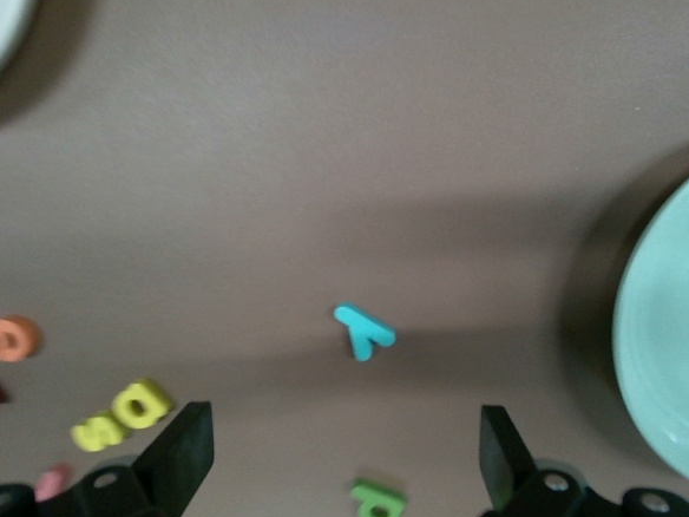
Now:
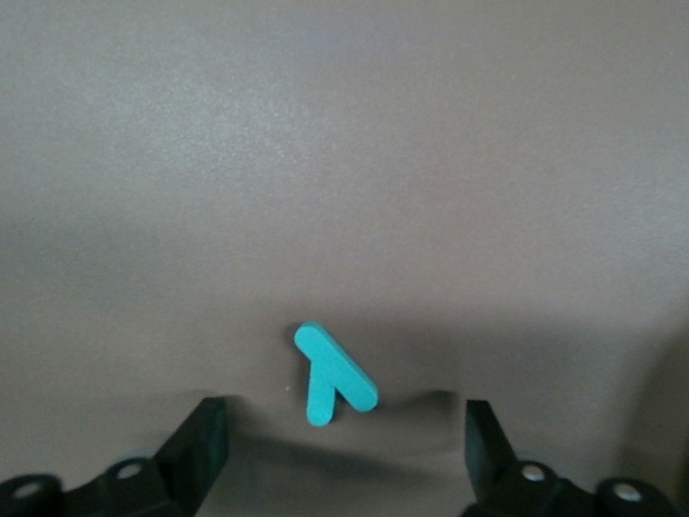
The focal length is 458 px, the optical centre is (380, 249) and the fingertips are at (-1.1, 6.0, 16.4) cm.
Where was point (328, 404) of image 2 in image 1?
[366, 348]
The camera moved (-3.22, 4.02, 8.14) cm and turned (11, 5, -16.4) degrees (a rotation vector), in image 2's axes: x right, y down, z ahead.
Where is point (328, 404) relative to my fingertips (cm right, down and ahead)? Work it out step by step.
In image 1: (366, 348)
Lens distortion: small
With the camera's turn undone = (366, 348) rotated by (-11, -5, 16.4) degrees = (282, 431)
Shift in x = 282 − 328 = -46 px
Pixels from centre = 282 − 380 = -98 px
Depth = (focal length × move right − pixels from centre × move ahead) / shift = (458 × (-3.22) − (-98) × 8.14) / (-46) = (-1474.76 − (-797.72)) / (-46) = -677.04 / (-46) = 14.7 cm
Right of the camera = (x − centre x) × depth / focal length = (328 − 380) × 14.7 / 458 = -1.7 cm
Down from the camera = (y − centre y) × depth / focal length = (404 − 249) × 14.7 / 458 = 5.0 cm
From the fingertips = (right, down, depth) − fingertips = (-1.7, 5.0, 14.7) − (-1.1, 6.0, 16.4) = (-0.6, -1.0, -1.7) cm
Between the fingers? maybe
